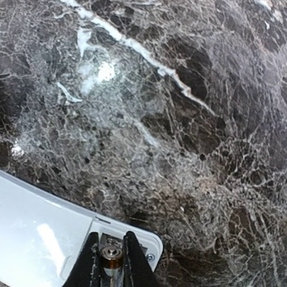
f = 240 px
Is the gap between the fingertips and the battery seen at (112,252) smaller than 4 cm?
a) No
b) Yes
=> b) Yes
